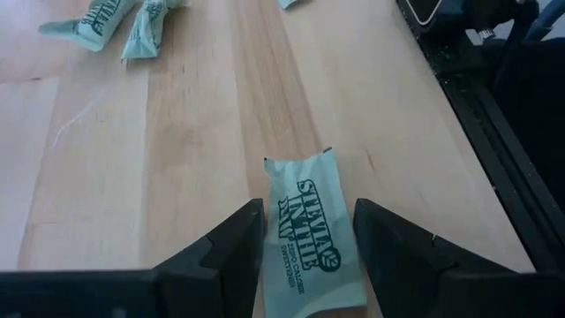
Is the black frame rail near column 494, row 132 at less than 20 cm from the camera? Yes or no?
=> yes
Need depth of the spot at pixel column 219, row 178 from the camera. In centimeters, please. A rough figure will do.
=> It's 11 cm away.
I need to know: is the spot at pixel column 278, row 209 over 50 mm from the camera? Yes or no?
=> yes
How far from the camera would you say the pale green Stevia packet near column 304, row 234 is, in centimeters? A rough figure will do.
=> I'd estimate 10 cm.
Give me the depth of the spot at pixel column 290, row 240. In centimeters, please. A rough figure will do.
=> Its depth is about 10 cm.
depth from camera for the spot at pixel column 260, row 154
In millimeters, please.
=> I'd say 114 mm.
